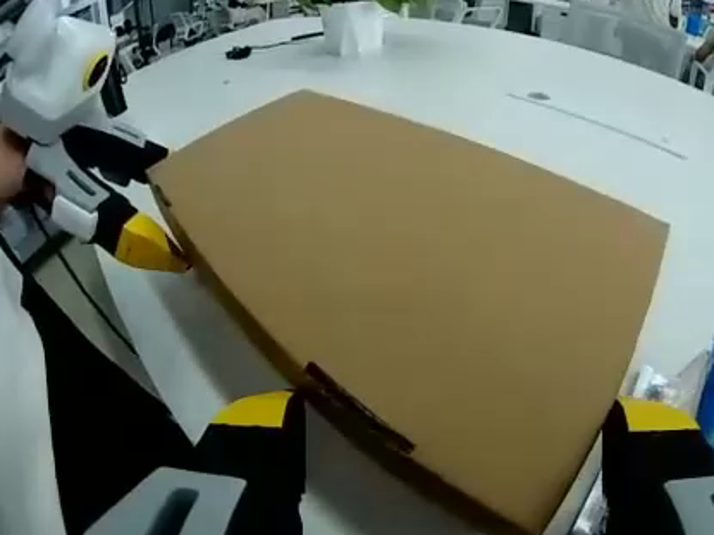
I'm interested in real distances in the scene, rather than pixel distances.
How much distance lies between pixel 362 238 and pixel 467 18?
2959 millimetres

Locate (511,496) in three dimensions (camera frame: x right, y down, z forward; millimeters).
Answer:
(34, 58, 70)

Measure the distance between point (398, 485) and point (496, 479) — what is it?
105mm

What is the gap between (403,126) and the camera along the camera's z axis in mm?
183

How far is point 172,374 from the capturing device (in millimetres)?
223

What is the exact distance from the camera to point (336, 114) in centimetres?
20.8

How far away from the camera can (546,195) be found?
13.4cm

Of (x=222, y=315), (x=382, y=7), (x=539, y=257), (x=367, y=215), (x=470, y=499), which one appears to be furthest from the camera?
(x=382, y=7)

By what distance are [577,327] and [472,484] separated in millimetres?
58

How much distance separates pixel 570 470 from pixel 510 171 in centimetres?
12.5

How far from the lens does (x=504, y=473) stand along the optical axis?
0.243 feet

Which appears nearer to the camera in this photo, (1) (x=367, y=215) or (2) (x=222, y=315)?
(1) (x=367, y=215)

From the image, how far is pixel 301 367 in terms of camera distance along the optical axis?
0.343 ft

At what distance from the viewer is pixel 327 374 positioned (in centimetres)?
10.1

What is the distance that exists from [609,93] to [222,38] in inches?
61.82

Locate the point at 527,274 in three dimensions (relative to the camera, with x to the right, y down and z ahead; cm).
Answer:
(5.6, 0.3, 11.1)

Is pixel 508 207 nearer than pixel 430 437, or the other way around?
pixel 430 437

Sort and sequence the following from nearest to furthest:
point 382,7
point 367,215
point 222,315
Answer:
point 367,215
point 222,315
point 382,7

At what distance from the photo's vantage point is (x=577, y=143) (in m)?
0.360

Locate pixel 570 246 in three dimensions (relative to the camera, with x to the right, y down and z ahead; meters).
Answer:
(0.077, -0.007, 0.115)

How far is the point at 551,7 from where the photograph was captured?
6.779 ft

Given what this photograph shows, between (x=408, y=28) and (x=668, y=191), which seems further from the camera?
(x=408, y=28)

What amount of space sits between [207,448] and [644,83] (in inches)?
36.90
